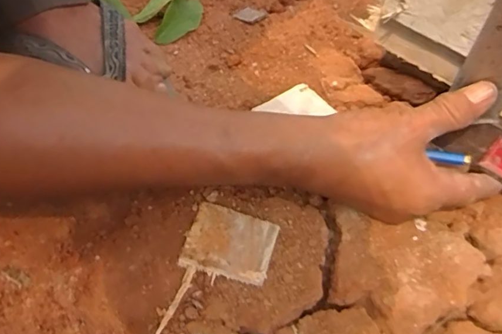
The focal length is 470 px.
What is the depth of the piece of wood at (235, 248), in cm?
32.1
